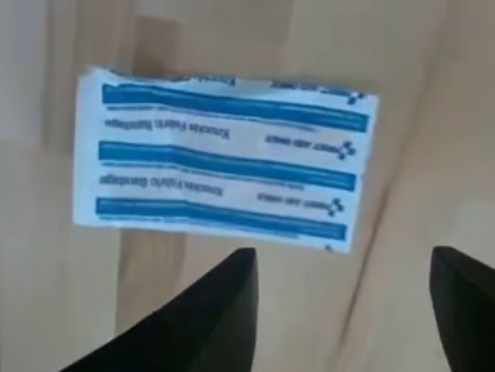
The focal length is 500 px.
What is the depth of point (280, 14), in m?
0.144
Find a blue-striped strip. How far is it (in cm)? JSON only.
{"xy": [120, 152], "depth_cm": 15.7}
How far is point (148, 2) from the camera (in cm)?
14.6
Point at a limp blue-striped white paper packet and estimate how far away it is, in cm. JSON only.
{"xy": [226, 156], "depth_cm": 15.7}
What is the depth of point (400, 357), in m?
0.186
